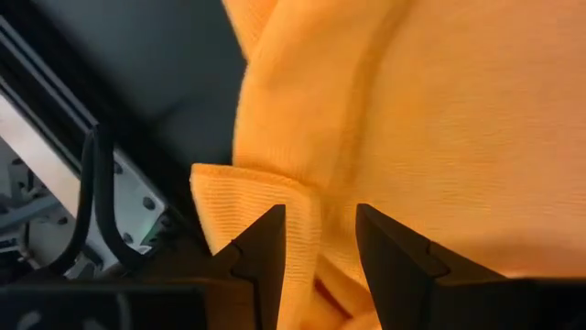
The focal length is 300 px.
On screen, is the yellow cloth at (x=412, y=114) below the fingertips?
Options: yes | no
no
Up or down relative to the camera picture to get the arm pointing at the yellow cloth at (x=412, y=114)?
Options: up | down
up
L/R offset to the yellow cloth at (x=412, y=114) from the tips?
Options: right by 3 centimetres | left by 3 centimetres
right by 3 centimetres
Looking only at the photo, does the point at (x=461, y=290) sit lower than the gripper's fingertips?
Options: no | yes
yes
